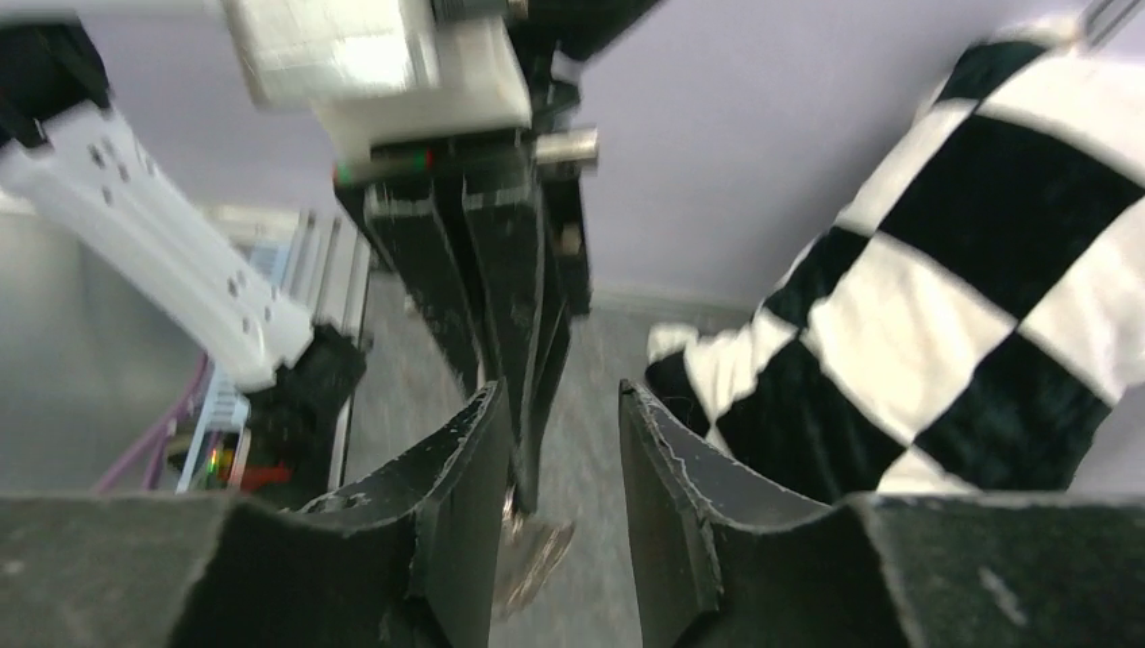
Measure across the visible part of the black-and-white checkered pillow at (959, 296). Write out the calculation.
Physical size: about 31.5 cm
Edge pixels: (862, 188), (1090, 441)
Size in pixels = sqrt((1090 - 862)^2 + (441 - 188)^2) = 341 px
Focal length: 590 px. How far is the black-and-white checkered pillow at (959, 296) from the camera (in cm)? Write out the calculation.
Distance = focal length * physical size / size in pixels = 590 * 31.5 / 341 = 54.5 cm
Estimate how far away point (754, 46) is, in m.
0.62
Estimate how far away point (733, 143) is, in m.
0.71
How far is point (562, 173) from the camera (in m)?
0.18
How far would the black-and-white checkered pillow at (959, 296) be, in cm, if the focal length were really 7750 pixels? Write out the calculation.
Distance = focal length * physical size / size in pixels = 7750 * 31.5 / 341 = 715.9 cm
